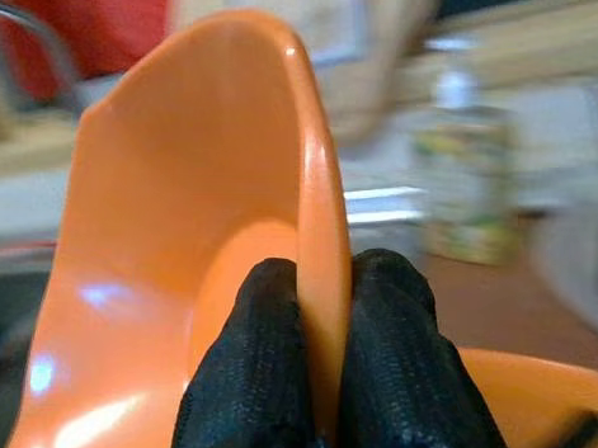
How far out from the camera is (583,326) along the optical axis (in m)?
0.335

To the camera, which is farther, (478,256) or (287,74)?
(478,256)

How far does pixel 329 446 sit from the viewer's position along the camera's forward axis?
67mm

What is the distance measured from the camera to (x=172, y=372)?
0.208 m

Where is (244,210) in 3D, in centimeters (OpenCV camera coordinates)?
(-2.0, -0.5, 17.9)

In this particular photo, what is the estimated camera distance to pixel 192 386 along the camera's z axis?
0.218 ft

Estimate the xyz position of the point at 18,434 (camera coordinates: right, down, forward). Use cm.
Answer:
(-11.7, 8.8, 20.7)

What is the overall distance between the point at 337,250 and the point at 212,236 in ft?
0.421

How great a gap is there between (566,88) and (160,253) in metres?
0.433

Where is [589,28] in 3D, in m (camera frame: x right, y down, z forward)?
(0.266, -0.179, 0.480)

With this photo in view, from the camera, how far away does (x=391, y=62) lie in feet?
1.688

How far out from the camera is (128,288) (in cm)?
21.8

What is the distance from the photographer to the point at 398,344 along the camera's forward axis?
64 millimetres

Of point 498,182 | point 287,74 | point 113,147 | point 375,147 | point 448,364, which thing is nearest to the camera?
point 448,364

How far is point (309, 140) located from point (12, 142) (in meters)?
0.827

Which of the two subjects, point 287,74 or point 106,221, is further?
point 106,221

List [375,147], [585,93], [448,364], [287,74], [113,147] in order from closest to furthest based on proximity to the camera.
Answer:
[448,364] → [287,74] → [113,147] → [585,93] → [375,147]

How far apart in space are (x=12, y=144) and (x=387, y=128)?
1.921 feet

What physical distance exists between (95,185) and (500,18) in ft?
1.568

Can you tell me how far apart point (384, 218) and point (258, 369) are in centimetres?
48.7

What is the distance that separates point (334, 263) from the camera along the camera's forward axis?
7.5cm

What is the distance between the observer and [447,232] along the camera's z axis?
44.0cm

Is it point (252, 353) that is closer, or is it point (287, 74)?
point (252, 353)
